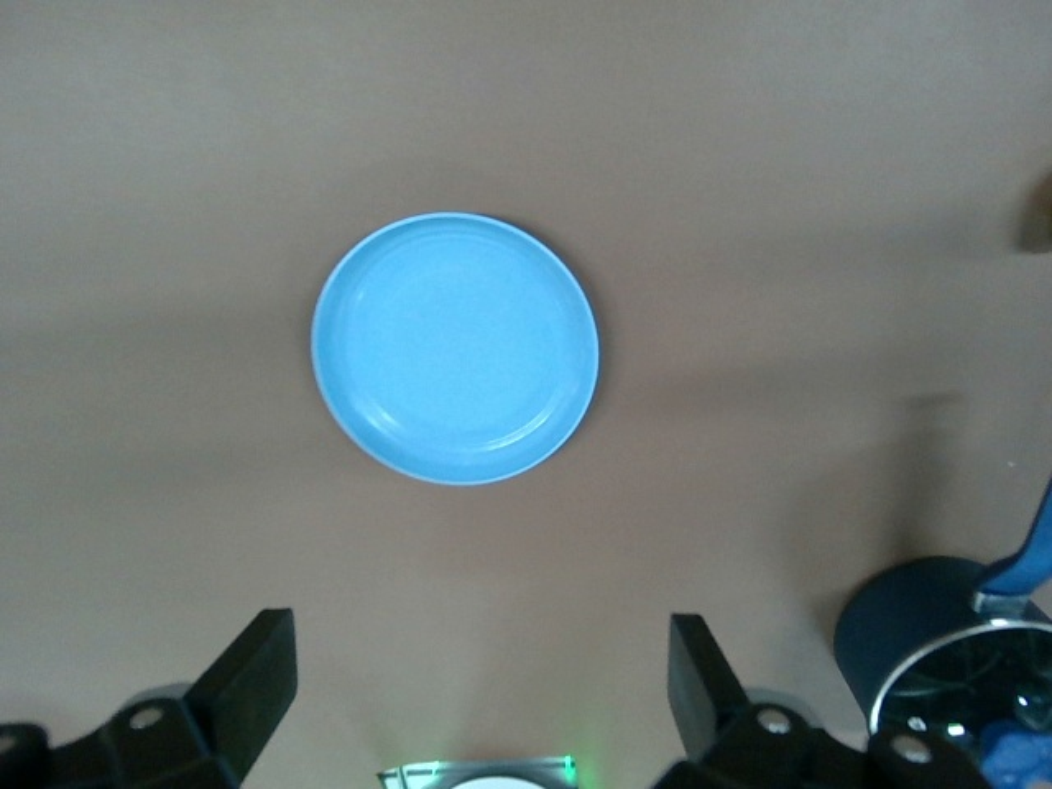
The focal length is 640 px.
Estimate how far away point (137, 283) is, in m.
0.45
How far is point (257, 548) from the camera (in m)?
0.54
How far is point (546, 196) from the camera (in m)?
0.42
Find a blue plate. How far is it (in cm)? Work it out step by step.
Position in the image: (454, 341)
Edges: (313, 349), (597, 349)
Apparent span = 597 − 313 = 284 px
True span ≈ 20.0 cm
Depth = focal length × true span ÷ apparent span = 640 × 20.0 ÷ 284 = 45.1 cm
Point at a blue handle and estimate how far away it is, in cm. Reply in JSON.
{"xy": [1013, 576], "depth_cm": 43.5}
